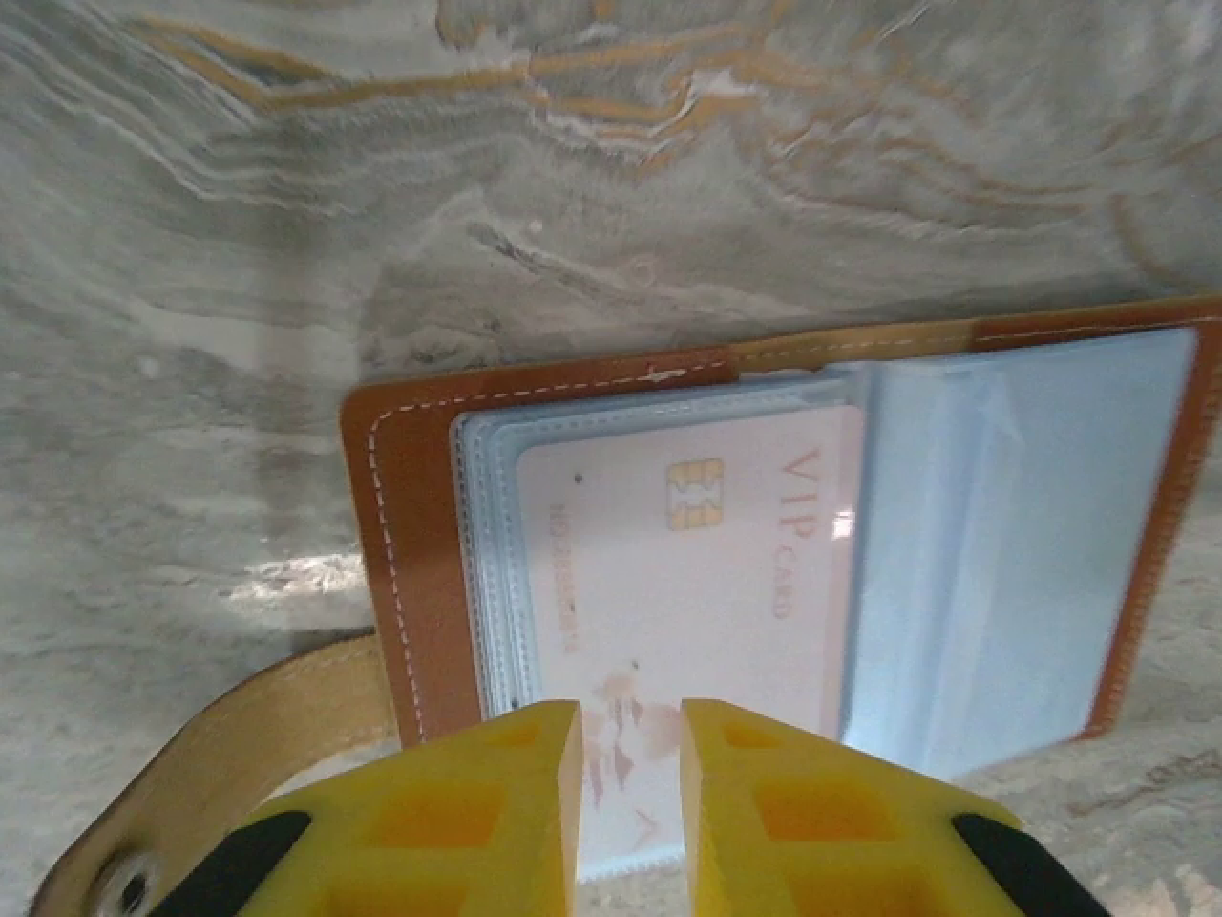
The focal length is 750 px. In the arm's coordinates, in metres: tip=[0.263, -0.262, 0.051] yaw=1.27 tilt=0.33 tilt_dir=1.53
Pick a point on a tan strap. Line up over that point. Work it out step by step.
Tan strap: at (319, 705)
Where the gripper would land: (575, 622)
Error right in the picture ≈ -0.041 m
Error up in the picture ≈ -0.014 m
Picture right, in the arm's axes = (cos(yaw), sin(yaw)) = (cos(1.27), sin(1.27)) = (0.296, 0.955)
Picture up, in the arm's axes = (-sin(yaw), cos(yaw)) = (-0.955, 0.296)
Move = error right × picture right + error up × picture up = -0.041 × (0.296, 0.955) + (-0.014) × (-0.955, 0.296) = (0.001, -0.043) m
New position = tip + move = (0.263, -0.262) + (0.001, -0.043) = (0.264, -0.305) m
Length of the move = √(0.001² + (-0.043)²) = 0.043 m
Lined up before the move (within 0.02 m)? 0.043 ≥ 0.02, so no
